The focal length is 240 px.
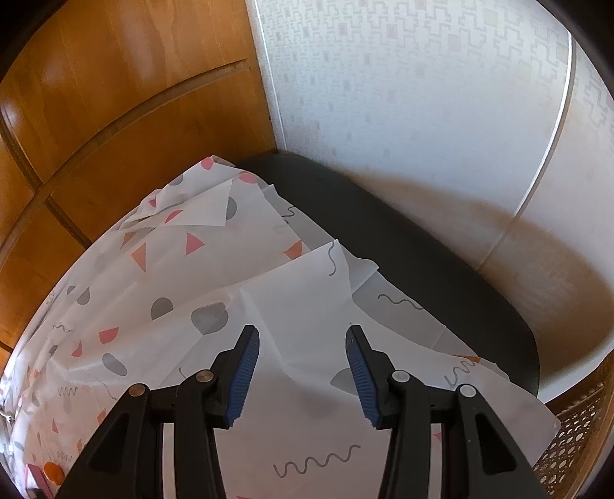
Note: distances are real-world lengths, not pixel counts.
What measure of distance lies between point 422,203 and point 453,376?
20.2 cm

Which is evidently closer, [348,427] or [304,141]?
[348,427]

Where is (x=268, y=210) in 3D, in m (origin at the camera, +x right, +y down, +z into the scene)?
(-0.041, -0.069, 0.278)

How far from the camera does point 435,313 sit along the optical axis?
19.4cm

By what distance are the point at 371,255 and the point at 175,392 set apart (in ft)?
0.71

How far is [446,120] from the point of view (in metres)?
0.16

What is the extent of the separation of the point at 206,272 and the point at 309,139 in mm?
269

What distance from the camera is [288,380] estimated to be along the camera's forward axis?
6.81 inches

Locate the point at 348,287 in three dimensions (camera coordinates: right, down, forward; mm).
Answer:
(41, 17, 205)

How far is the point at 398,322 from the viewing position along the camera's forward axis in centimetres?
19.6

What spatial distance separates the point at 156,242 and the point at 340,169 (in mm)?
280

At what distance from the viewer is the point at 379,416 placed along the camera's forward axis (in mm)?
62

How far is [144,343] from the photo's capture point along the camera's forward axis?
163mm

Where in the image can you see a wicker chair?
(568, 441)

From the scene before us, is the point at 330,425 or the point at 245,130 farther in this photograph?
the point at 245,130

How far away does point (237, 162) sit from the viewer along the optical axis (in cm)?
39.3

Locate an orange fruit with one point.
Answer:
[53, 472]

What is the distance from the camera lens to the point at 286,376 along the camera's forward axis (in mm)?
174

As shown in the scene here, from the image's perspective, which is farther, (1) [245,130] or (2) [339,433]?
(1) [245,130]
